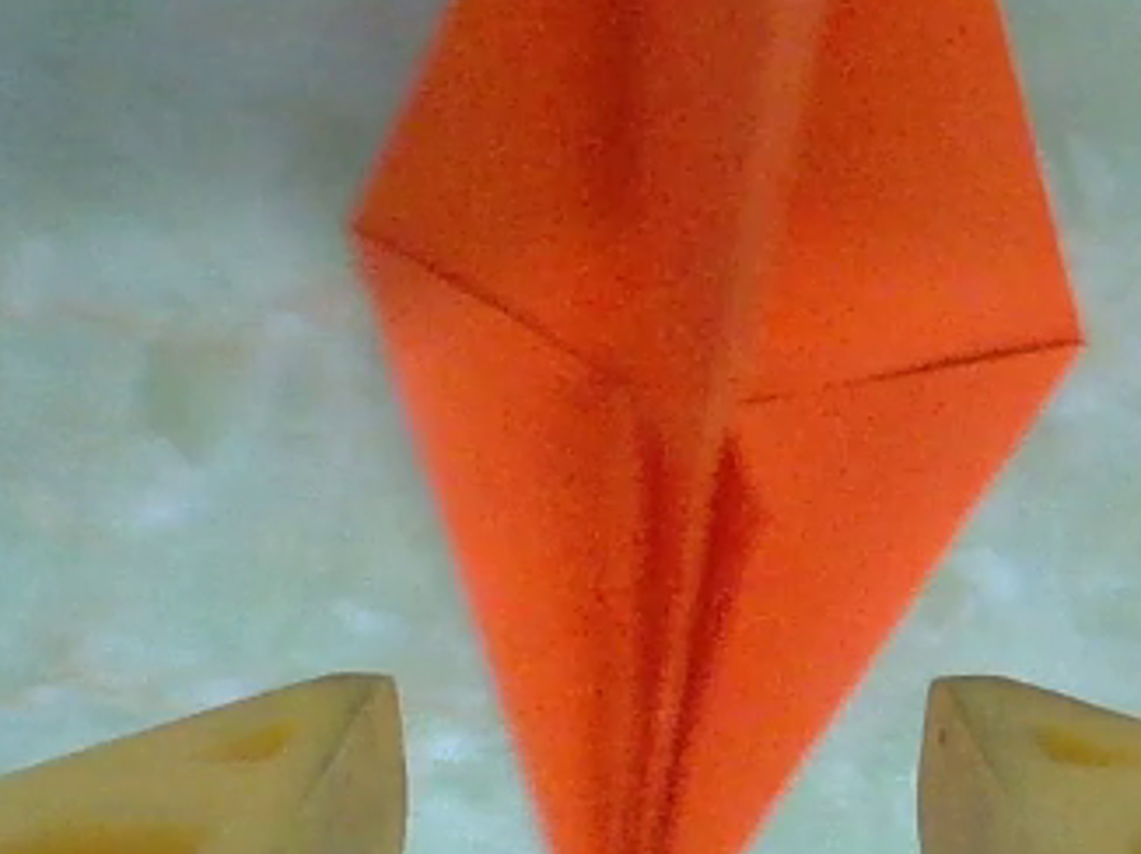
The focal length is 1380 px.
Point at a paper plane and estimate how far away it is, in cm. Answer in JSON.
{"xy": [708, 260], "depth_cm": 22.1}
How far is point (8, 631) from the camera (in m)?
0.211
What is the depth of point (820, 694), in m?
0.222
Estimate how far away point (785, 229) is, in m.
0.228
